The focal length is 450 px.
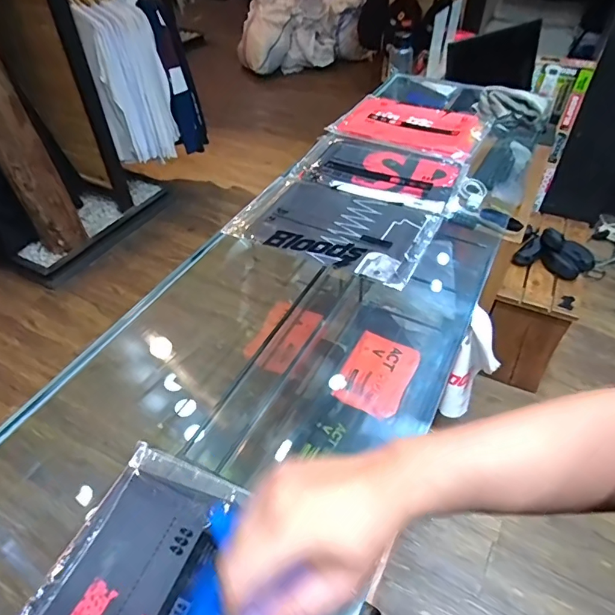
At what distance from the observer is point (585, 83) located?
198.4 centimetres

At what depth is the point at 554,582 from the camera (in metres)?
1.479

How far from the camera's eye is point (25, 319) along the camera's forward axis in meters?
2.351

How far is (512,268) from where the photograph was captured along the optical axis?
172.2 centimetres

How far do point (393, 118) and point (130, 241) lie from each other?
84.05 inches

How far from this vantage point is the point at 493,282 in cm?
167.6

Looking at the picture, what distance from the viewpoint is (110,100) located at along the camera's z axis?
8.160ft

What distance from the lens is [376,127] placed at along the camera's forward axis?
973 mm

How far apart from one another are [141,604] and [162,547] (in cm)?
4.2

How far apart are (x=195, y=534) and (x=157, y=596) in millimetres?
51

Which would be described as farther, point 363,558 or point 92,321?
point 92,321

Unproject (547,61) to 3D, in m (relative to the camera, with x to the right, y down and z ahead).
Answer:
(1.030, -1.056, 1.934)

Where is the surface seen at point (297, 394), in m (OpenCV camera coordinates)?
(-0.035, 0.306, 1.589)

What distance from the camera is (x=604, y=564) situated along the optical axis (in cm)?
154.6

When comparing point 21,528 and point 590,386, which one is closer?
point 21,528

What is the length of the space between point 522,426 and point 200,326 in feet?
6.638

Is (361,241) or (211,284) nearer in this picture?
(361,241)

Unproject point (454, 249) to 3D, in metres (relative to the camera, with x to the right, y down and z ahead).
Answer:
(0.472, -0.186, 1.448)

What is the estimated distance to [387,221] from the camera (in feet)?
2.410

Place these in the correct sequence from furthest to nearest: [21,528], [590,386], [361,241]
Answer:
1. [590,386]
2. [21,528]
3. [361,241]

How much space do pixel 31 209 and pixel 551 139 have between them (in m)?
2.593

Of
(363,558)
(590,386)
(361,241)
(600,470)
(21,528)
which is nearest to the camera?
(363,558)

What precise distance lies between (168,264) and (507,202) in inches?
68.50
